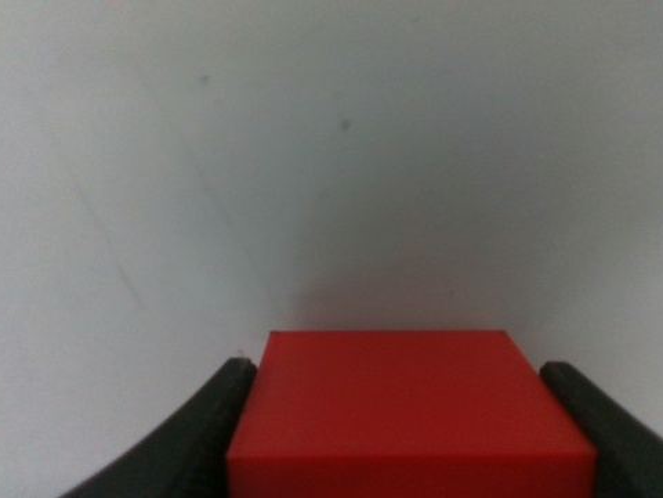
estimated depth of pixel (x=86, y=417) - 0.13 m
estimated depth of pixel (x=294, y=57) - 0.12 m
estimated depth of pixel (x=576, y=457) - 0.09 m
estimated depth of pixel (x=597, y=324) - 0.13 m
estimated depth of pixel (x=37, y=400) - 0.13 m
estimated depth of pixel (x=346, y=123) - 0.12 m
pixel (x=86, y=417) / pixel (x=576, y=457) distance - 0.09 m
